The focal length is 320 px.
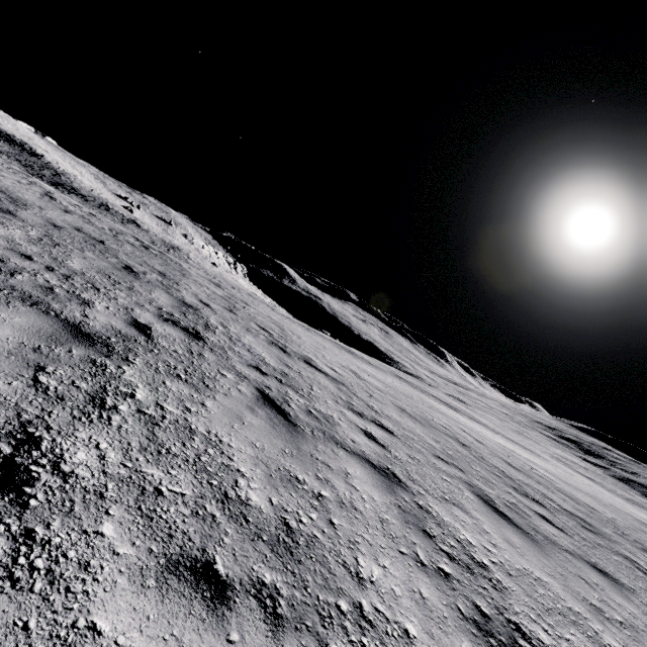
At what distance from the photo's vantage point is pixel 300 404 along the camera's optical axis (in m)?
5.28

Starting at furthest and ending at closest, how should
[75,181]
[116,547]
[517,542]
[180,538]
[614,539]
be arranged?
[75,181], [614,539], [517,542], [180,538], [116,547]

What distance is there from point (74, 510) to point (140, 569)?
516 millimetres

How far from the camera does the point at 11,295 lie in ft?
12.3

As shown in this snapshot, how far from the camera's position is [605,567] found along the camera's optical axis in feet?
17.9

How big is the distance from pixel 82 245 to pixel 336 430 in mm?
7491

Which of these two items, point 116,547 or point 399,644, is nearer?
point 116,547

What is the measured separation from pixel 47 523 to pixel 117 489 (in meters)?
0.41

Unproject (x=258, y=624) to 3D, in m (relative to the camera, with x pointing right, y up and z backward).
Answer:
(-0.35, -1.61, -1.74)

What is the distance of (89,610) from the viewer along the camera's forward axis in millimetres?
1423

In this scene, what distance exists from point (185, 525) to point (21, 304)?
132 inches

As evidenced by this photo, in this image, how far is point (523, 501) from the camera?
6.70m

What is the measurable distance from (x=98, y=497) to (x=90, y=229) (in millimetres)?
10782

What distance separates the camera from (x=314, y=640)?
181 centimetres

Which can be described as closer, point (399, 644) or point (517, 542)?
point (399, 644)

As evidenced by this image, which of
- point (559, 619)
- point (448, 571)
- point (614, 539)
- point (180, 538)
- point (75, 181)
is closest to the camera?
point (180, 538)

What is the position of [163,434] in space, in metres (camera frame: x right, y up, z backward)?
(-1.40, -0.97, -2.82)

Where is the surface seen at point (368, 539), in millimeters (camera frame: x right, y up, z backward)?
(404, -1939, -2906)

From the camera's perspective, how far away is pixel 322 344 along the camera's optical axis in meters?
16.2

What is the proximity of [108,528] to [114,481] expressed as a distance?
1.19 ft

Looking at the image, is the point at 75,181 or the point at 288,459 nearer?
the point at 288,459

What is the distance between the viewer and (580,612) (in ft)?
11.9

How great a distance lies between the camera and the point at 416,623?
2.29 metres
